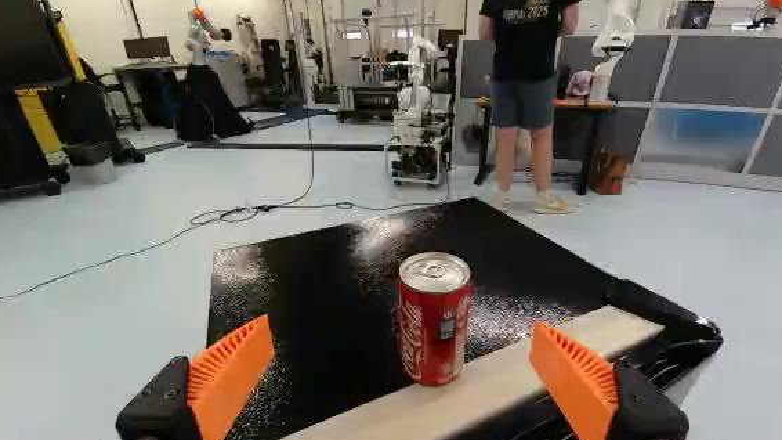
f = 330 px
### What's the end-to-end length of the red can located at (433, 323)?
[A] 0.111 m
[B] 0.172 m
[A] 0.111 m

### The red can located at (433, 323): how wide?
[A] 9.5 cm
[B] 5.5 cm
[B] 5.5 cm

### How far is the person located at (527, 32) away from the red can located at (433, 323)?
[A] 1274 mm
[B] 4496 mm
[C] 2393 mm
[C] 2393 mm

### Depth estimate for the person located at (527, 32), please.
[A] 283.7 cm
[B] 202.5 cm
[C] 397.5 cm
[B] 202.5 cm

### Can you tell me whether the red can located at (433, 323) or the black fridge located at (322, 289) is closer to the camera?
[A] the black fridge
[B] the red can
[B] the red can

